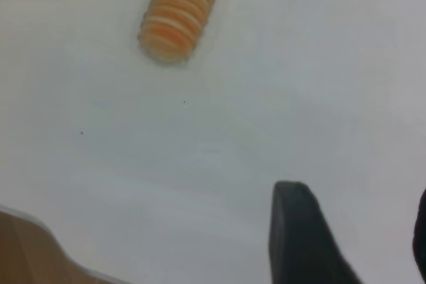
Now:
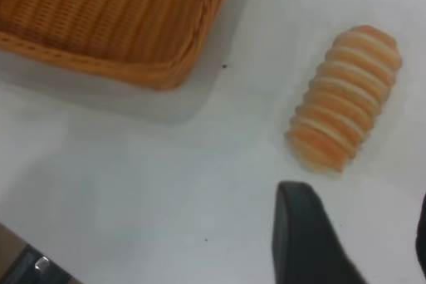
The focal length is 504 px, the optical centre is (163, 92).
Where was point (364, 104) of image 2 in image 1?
[197, 2]
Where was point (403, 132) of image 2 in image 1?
[230, 28]
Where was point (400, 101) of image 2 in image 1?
[224, 6]
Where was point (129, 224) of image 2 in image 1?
[4, 133]
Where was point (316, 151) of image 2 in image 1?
[166, 41]
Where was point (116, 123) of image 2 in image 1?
out of view
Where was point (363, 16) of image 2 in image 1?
out of view
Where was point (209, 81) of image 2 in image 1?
[64, 6]
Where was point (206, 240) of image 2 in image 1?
[82, 133]
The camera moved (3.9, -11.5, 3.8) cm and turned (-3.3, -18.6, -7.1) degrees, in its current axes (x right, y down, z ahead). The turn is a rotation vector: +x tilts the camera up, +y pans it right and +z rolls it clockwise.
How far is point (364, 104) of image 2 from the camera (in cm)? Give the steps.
In image 1: (197, 2)
Lens distortion: small
Without the rotation = (197, 2) rotated by (3.3, 18.6, 7.1) degrees = (387, -21)
Disparity in y = -21 − 104 = -125 px
Pixels from centre = -21 − 92 = -113 px
Depth = (focal length × move down − pixels from centre × move ahead) / disparity = (504 × (-11.5) − (-113) × 3.8) / (-125) = (-5796 − (-429.4)) / (-125) = -5366.6 / (-125) = 42.9 cm
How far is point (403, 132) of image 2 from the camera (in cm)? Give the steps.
In image 1: (230, 28)
Lens distortion: small
Without the rotation = (230, 28) rotated by (3.3, 18.6, 7.1) degrees = (423, 10)
Disparity in y = 10 − 132 = -122 px
Pixels from centre = 10 − 92 = -82 px
Depth = (focal length × move down − pixels from centre × move ahead) / disparity = (504 × (-11.5) − (-82) × 3.8) / (-122) = (-5796 − (-311.6)) / (-122) = -5484.4 / (-122) = 45.0 cm
